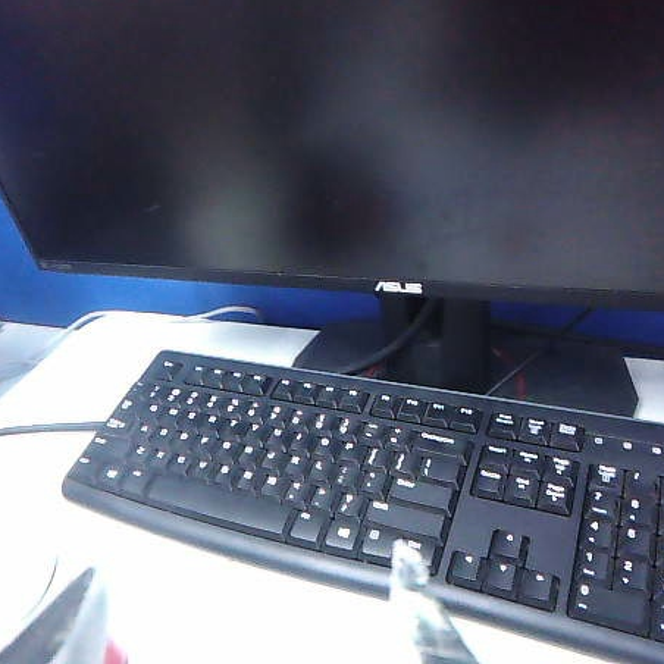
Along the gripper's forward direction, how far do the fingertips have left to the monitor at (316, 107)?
The remaining forward travel before the fingers are even with the monitor at (316, 107) is 0.300 m.
